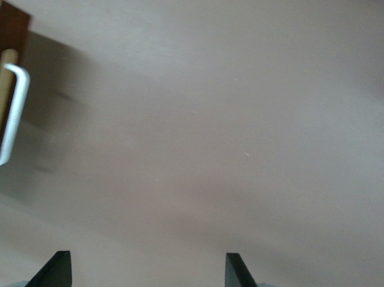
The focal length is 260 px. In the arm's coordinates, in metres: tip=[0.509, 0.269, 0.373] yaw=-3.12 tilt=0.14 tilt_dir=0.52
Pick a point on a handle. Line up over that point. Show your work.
Handle: pixel (14, 116)
Spot straight below the gripper: (185, 158)
Gap right in the picture ≈ -0.257 m
Gap up in the picture ≈ 0.088 m
Picture right, in the arm's axes = (cos(yaw), sin(yaw)) = (cos(-3.12), sin(-3.12)) = (-1.000, -0.022)
Picture up, in the arm's axes = (-sin(yaw), cos(yaw)) = (0.022, -1.000)
Move = gap right × picture right + gap up × picture up = -0.257 × (-1.000, -0.022) + 0.088 × (0.022, -1.000) = (0.259, -0.082) m
Goal = tip + move = (0.509, 0.269) + (0.259, -0.082) = (0.768, 0.187) m
Length of the move = √(0.259² + (-0.082)²) = 0.272 m
Lined up before the move (within 0.02 m)? 0.272 ≥ 0.02, so no
